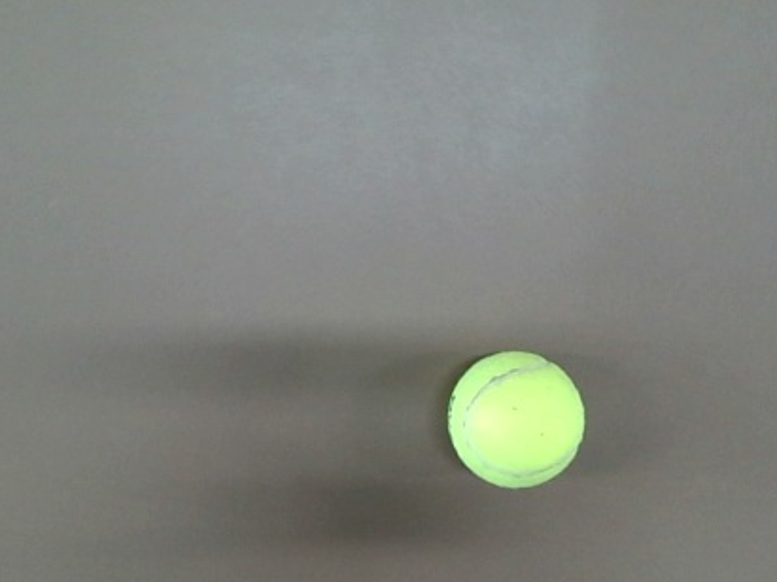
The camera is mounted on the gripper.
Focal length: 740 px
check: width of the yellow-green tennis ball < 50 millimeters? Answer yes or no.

No

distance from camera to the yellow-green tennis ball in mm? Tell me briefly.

Looking through the camera, the yellow-green tennis ball is about 345 millimeters away.

